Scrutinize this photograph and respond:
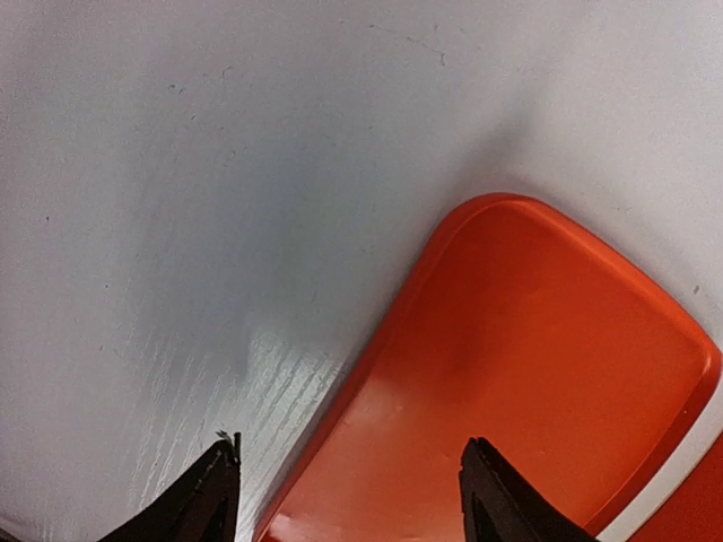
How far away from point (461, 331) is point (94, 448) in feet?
0.48

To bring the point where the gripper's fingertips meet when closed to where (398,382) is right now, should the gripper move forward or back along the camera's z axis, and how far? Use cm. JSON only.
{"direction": "forward", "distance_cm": 2.2}

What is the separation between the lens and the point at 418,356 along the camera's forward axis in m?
0.11

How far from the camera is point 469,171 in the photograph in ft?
0.33

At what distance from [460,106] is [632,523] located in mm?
291

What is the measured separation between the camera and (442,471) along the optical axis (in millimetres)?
129

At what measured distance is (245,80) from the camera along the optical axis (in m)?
0.09

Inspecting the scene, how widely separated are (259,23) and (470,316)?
0.10 m

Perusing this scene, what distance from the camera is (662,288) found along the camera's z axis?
11.8cm

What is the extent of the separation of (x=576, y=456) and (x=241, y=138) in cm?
18.1

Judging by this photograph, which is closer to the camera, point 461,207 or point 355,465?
point 461,207

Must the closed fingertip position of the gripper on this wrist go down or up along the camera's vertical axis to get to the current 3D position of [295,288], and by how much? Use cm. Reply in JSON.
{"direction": "up", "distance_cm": 4.6}

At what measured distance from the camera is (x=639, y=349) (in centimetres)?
12.3

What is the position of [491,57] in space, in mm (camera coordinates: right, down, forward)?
(39, -58, 91)

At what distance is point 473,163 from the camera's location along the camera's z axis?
0.10 meters

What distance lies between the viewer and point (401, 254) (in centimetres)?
10.5

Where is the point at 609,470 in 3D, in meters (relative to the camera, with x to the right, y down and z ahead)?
(0.131, 0.104, 0.145)

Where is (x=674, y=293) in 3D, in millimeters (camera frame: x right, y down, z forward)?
(134, 12, 120)

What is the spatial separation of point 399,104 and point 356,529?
0.524 feet

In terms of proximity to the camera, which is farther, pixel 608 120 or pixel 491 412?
pixel 491 412

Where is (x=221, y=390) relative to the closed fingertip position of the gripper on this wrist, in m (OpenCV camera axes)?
(-0.041, -0.013, 0.021)

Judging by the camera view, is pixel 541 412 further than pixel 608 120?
Yes

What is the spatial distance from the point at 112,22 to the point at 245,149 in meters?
0.06

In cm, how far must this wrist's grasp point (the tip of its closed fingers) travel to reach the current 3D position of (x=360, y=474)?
4.1

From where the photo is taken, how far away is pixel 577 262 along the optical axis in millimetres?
109
